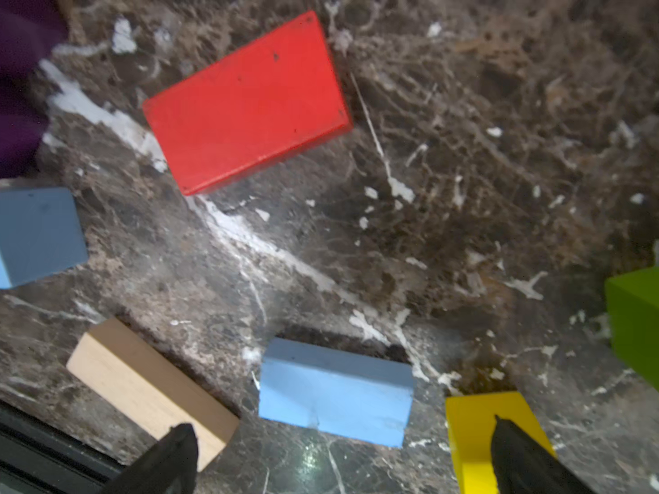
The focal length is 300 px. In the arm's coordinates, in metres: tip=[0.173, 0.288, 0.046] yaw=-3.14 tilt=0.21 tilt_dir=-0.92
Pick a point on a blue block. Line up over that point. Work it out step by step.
Blue block: at (337, 392)
Spot straight below the gripper: (352, 388)
Gap right in the picture: about -0.005 m
Gap up in the picture: about -0.002 m
Picture right, in the arm's axes = (cos(yaw), sin(yaw)) = (cos(-3.14), sin(-3.14)) = (-1.000, -0.002)
Picture up, in the arm's axes = (-sin(yaw), cos(yaw)) = (0.002, -1.000)
Move = gap right * picture right + gap up * picture up = -0.005 * (-1.000, -0.002) + (-0.002) * (0.002, -1.000) = (0.005, 0.002) m
New position = tip + move = (0.173, 0.288) + (0.005, 0.002) = (0.178, 0.290) m
Distance to move = sqrt(0.005^2 + 0.002^2) = 0.005 m
Lined up before the move (within 0.02 m)? 0.005 < 0.02, so yes
